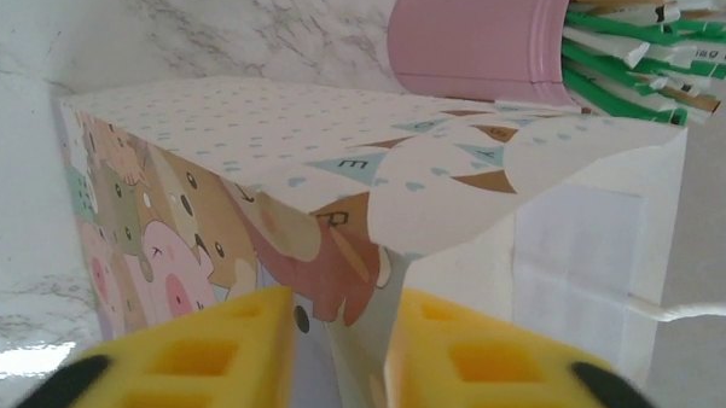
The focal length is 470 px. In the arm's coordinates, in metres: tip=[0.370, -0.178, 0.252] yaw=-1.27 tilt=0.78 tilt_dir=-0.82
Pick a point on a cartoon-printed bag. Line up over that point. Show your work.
Cartoon-printed bag: at (220, 190)
Where the gripper would land: (217, 240)
Offset right in the image ≈ -0.006 m
Offset up in the image ≈ 0.020 m
Image right, in the arm's axes = (cos(yaw), sin(yaw)) = (cos(-1.27), sin(-1.27)) = (0.296, -0.955)
Image up, in the arm's axes = (-sin(yaw), cos(yaw)) = (0.955, 0.296)
Move = offset right × image right + offset up × image up = -0.006 × (0.296, -0.955) + 0.020 × (0.955, 0.296) = (0.017, 0.012) m
New position = tip + move = (0.370, -0.178) + (0.017, 0.012) = (0.387, -0.166) m
Distance to move = √(0.017² + 0.012²) = 0.021 m
Lined up already (within 0.02 m)? 0.021 ≥ 0.02, so no
